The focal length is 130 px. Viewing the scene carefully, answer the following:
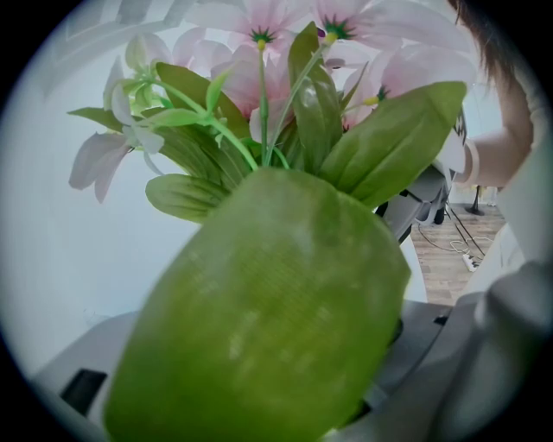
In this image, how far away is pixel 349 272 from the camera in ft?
0.217

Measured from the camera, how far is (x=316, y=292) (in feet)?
0.201

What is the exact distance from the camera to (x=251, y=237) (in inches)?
2.89

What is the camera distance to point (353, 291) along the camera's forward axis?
0.199 ft

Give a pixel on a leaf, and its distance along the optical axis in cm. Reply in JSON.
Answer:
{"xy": [267, 320], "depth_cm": 5.4}

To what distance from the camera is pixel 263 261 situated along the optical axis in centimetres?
6.8

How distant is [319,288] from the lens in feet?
0.204

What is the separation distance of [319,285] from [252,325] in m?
0.039

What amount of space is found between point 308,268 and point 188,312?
69 millimetres

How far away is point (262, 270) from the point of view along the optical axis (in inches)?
2.57

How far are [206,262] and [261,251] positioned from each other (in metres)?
0.034

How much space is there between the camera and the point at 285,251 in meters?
0.070

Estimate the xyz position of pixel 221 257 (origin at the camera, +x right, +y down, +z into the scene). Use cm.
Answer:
(-3.2, 2.0, 6.9)

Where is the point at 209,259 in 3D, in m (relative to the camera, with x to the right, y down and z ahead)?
(-0.039, 0.022, 0.069)

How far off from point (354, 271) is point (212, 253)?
8.3cm
